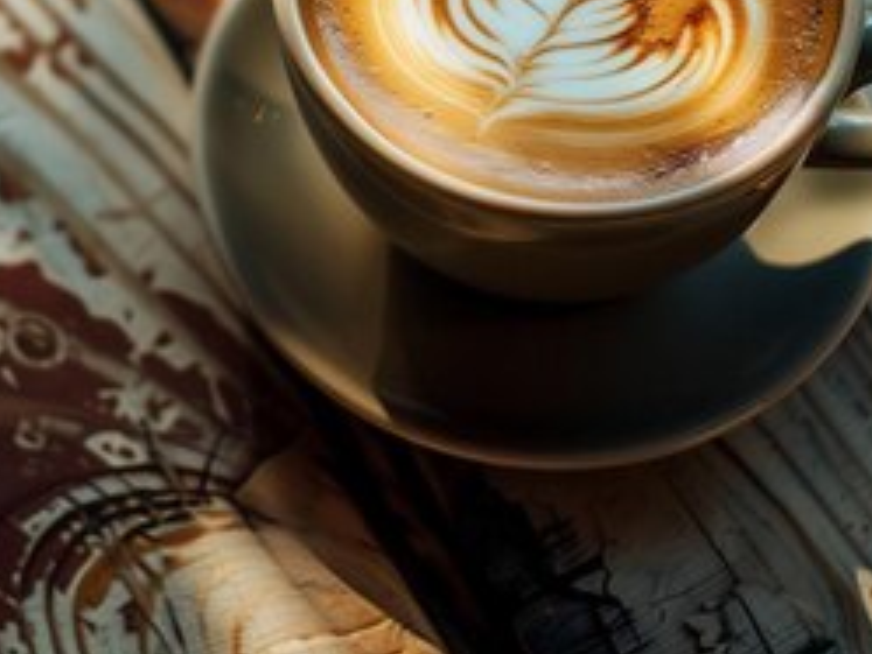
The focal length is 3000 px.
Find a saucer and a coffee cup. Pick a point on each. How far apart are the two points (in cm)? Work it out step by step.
Saucer: pixel (499, 340), depth ≈ 52.0 cm
Coffee cup: pixel (593, 22), depth ≈ 51.2 cm
Gap in the image plane ≈ 5.7 cm
Depth gap = 52.0 − 51.2 = 0.8 cm
Total distance = √(gap in the image plane² + depth gap²) = √(5.7² + 0.8²) = 5.8 cm
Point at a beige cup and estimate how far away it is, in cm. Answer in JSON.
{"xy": [667, 218], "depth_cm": 47.8}
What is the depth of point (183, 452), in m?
0.539
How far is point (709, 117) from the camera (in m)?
0.503
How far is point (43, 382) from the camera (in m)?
0.545
